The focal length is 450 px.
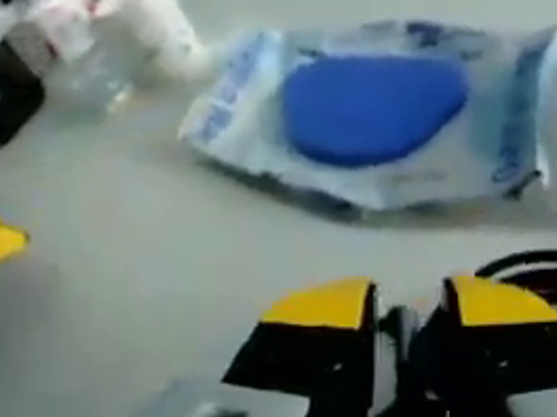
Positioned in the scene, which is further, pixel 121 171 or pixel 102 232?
pixel 121 171

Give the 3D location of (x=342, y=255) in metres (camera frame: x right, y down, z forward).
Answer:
(0.028, 0.022, 0.201)

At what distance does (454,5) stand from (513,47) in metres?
0.075

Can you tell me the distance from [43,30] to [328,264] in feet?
0.913

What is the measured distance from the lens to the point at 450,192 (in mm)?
174

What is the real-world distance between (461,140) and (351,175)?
5.4 centimetres

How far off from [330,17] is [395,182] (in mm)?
167

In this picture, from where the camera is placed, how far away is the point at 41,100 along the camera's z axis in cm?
47.4

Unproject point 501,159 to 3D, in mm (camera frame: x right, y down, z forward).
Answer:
(90, -18, 166)

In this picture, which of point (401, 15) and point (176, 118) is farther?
point (176, 118)

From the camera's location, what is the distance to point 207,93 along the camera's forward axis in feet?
0.901

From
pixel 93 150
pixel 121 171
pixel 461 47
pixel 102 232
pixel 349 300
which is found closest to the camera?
pixel 349 300

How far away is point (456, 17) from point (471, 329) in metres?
0.229

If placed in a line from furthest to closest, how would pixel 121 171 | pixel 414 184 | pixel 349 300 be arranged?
pixel 121 171
pixel 414 184
pixel 349 300

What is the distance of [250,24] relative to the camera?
1.150 ft

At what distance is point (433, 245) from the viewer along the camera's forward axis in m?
0.182

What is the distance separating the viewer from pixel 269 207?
0.237 meters

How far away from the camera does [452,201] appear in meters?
0.171

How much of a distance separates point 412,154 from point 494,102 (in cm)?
4.7

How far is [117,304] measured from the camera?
0.252 meters

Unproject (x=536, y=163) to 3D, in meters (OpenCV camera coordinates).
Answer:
(0.092, -0.013, 0.142)

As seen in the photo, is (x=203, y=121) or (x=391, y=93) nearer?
(x=391, y=93)

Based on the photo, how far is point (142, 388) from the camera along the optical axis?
0.214 meters
